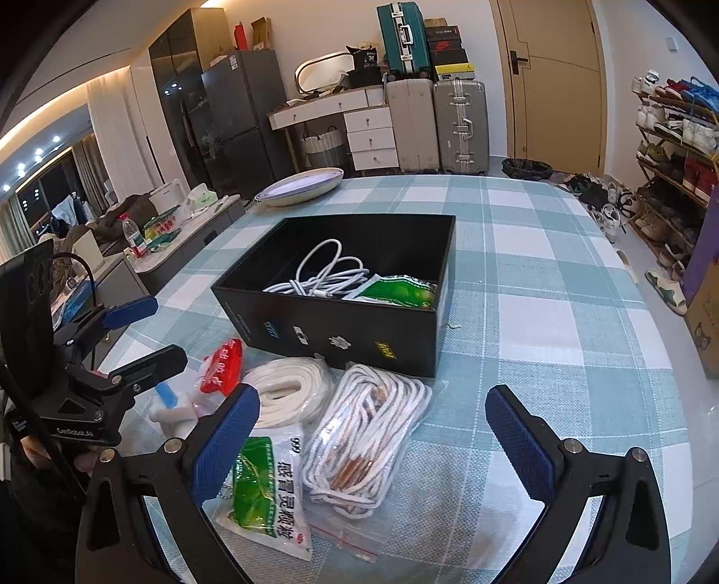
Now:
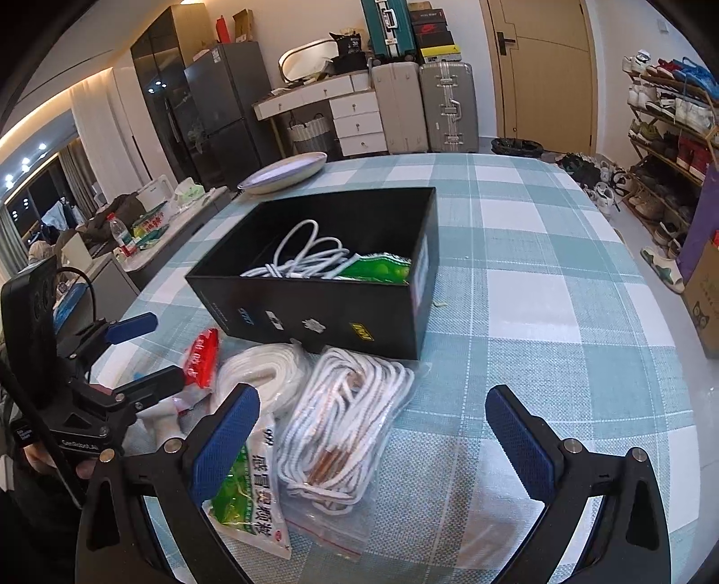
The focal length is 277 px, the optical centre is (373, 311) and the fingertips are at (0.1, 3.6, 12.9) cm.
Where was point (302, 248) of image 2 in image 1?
[324, 266]
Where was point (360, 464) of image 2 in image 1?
[382, 471]
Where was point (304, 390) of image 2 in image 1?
[330, 403]
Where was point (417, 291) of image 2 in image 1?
[439, 315]
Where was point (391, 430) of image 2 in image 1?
[409, 442]
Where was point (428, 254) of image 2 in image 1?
[448, 279]
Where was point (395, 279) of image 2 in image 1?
[415, 301]
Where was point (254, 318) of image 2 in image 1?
[279, 332]
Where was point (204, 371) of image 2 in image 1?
[228, 380]
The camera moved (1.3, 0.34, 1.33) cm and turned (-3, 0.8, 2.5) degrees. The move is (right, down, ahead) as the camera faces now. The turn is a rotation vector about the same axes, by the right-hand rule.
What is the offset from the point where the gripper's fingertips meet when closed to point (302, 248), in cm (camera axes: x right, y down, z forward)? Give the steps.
Match in image 1: (324, 266)
Lens distortion: too large to triangulate
Depth by eye ≈ 27.4 cm
Right of the camera ≈ -7.3 cm
Down from the camera ≈ -6.5 cm
Offset = (right, down, depth) - fingertips = (-7.3, -6.5, 27.4) - (0.1, 3.6, 12.9) = (-7.4, -10.1, 14.5) cm
Between the fingers? no
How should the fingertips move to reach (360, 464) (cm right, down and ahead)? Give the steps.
Match in image 1: (382, 471)
Lens distortion: too large to triangulate
Depth by eye ≈ 12.3 cm
Right of the camera ≈ -0.6 cm
Down from the camera ≈ 7.7 cm
Offset = (right, down, depth) - fingertips = (-0.6, 7.7, 12.3) - (0.1, 3.6, 12.9) = (-0.7, 4.1, -0.6) cm
Between the fingers? no
